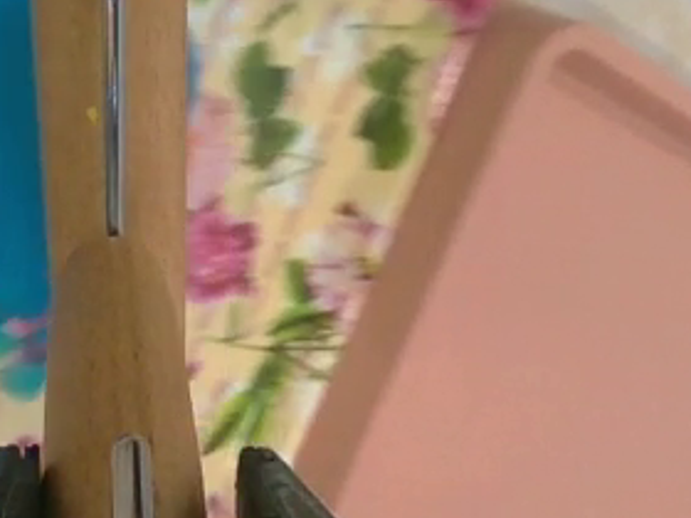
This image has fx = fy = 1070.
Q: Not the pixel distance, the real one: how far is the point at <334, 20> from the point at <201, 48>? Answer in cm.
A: Around 4.5 cm.
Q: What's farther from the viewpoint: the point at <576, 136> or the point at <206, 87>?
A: The point at <576, 136>.
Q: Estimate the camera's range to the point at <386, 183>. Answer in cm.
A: Around 33.7 cm.
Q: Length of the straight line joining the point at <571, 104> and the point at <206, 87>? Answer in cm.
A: Around 14.0 cm.
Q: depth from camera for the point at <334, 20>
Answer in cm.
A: Around 30.9 cm.
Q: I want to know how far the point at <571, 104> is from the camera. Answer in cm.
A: Around 37.2 cm.
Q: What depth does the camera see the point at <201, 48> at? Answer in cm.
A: Around 28.2 cm.
